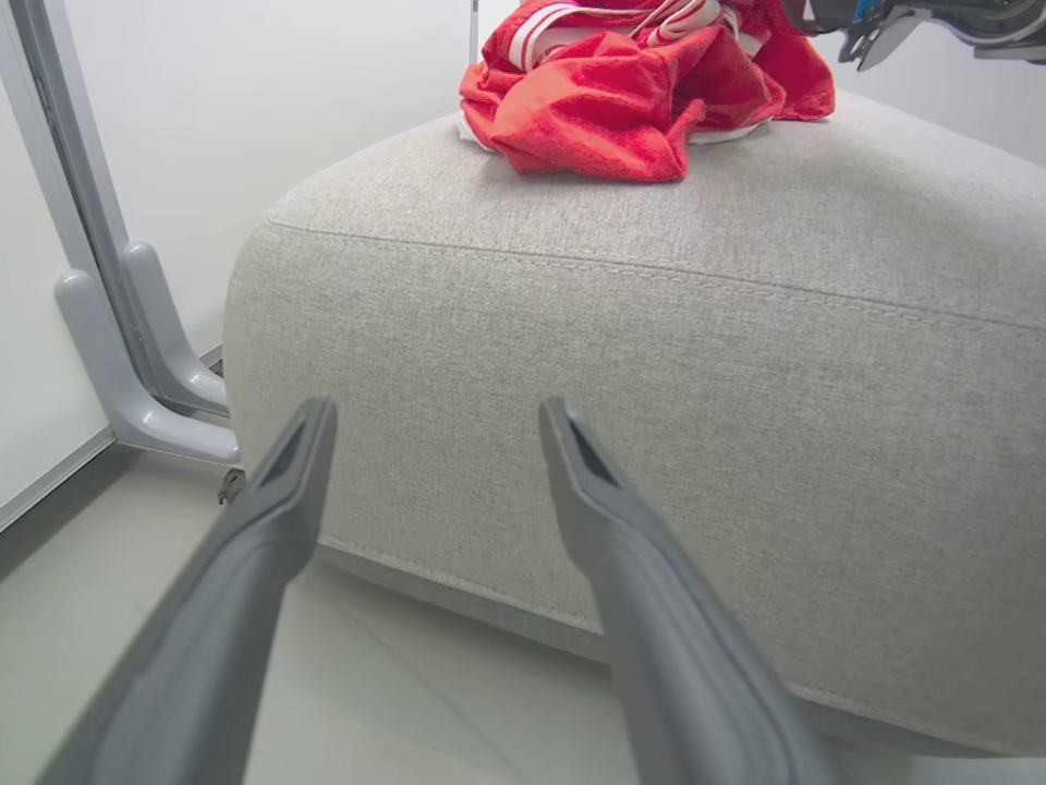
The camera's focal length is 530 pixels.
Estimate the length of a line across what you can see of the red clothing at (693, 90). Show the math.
True size ≈ 24.0 cm
Opposite edges: (460, 90), (834, 90)
Size in pixels = 834 − 460 = 374 px
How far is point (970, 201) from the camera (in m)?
0.235
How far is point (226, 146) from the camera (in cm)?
62.4
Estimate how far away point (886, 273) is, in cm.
21.0
